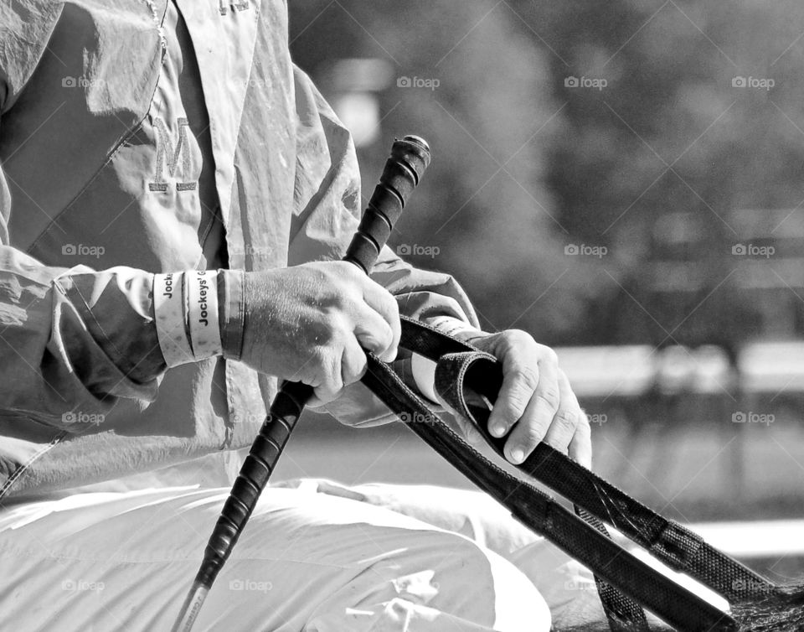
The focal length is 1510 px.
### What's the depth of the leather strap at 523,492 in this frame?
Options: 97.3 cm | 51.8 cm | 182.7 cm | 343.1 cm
97.3 cm

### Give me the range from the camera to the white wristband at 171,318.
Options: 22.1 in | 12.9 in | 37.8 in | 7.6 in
37.8 in

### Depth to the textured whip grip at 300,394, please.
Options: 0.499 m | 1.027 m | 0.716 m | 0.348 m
1.027 m

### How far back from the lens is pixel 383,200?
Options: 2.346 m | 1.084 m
1.084 m

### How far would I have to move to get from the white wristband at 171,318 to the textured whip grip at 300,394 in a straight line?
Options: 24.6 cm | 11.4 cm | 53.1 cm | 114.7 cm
11.4 cm

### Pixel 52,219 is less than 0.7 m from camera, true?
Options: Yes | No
No

